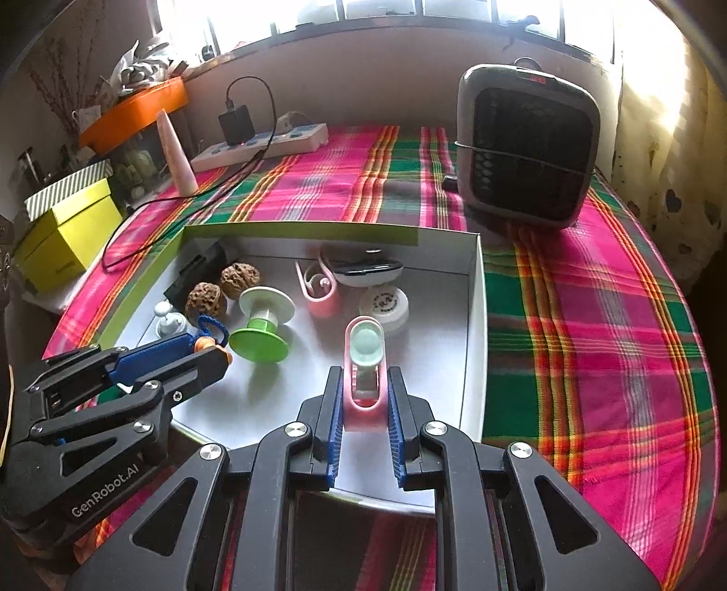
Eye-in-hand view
Which side of the pink toy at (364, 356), right or left from the camera's view, can a gripper come in from sideways with no risk of bumping the grey heater?
Answer: left
Suppose the lens faces north horizontally: is the grey heater more to the east or west of the image centre?
Answer: east
Which side of the photo, top or bottom, should a crop start from so that the pink toy disappears before the grey heater?
Answer: bottom
